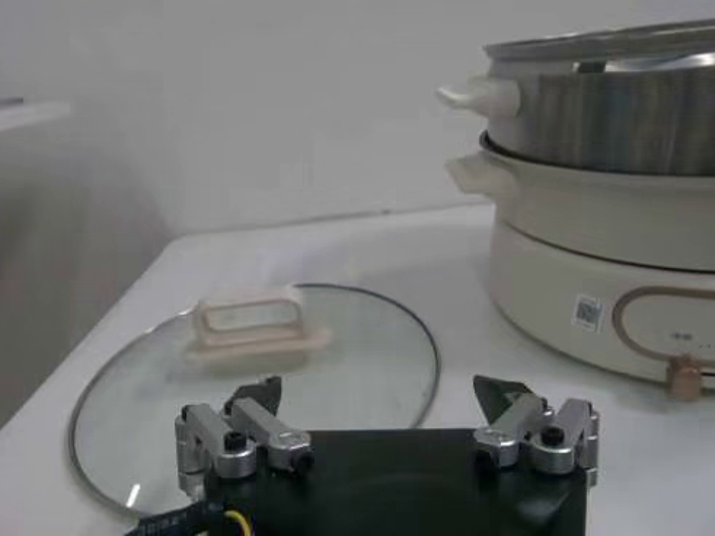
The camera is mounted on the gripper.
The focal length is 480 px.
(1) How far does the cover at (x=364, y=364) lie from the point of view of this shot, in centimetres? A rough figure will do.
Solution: about 38 centimetres
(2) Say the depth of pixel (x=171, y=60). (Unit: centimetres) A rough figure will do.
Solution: about 63 centimetres
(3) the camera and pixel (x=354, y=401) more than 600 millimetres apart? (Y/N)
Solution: N
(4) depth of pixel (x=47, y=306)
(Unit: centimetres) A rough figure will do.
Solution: about 77 centimetres
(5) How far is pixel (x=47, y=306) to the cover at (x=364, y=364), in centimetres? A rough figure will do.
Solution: about 64 centimetres
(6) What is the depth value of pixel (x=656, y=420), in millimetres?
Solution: about 295 millimetres
